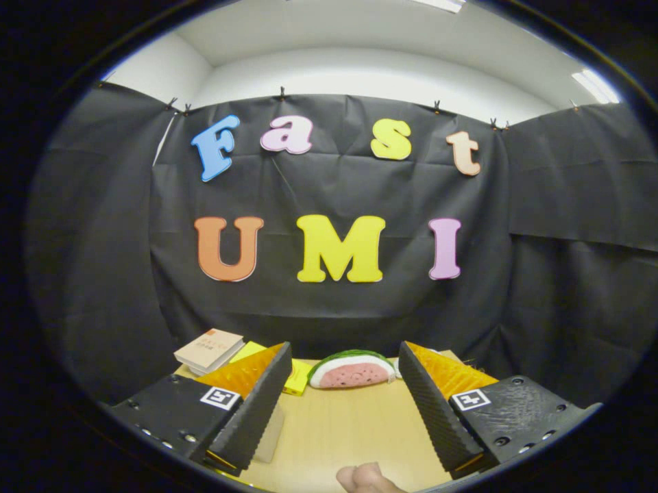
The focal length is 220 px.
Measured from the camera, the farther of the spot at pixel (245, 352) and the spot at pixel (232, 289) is the spot at pixel (232, 289).
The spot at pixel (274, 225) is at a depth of 90.3 cm.
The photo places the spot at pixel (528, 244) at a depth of 78.3 cm.
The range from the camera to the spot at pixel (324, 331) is 88.7 cm.
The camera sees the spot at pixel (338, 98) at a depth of 88.4 cm.
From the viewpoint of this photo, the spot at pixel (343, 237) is 90.8 cm away.
